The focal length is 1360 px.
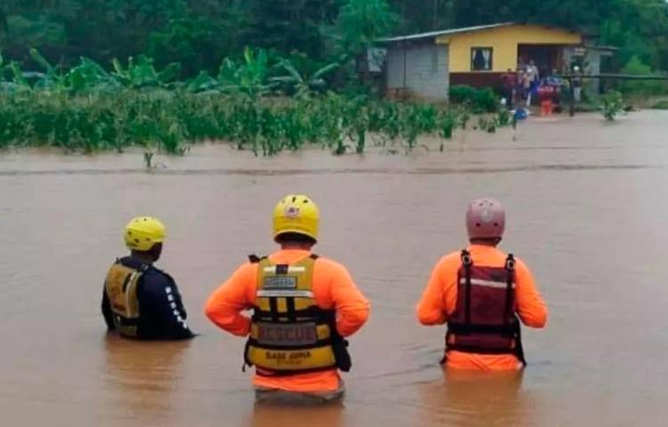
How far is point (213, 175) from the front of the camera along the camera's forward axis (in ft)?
66.0

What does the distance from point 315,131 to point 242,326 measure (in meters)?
19.9

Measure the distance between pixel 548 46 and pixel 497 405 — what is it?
44007 mm

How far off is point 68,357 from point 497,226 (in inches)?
108

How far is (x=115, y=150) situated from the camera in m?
24.6

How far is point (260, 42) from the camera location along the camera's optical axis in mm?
51373

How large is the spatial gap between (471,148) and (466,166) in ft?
14.1

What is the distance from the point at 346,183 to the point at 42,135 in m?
8.69

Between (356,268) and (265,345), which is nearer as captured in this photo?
(265,345)

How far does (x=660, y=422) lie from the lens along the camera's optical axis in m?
6.54

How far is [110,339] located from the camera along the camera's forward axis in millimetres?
8321

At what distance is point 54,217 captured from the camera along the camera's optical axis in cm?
1470

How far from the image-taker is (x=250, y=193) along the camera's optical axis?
56.5ft

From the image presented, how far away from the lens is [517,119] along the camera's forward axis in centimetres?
3725

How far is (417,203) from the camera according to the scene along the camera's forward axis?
53.3 feet

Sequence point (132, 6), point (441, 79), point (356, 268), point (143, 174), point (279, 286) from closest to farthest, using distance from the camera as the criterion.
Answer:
1. point (279, 286)
2. point (356, 268)
3. point (143, 174)
4. point (441, 79)
5. point (132, 6)

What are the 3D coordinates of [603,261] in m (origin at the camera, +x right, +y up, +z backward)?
(2.33, -0.42, -11.75)

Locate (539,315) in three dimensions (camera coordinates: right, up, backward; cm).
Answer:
(101, -50, -668)

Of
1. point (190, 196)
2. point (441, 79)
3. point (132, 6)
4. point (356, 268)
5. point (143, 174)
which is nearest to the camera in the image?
point (356, 268)

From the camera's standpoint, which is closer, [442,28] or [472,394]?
[472,394]

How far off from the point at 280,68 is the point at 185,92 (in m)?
10.2

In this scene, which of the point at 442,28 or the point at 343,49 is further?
the point at 442,28

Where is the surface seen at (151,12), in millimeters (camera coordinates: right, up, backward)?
(-7739, 8519, -57810)
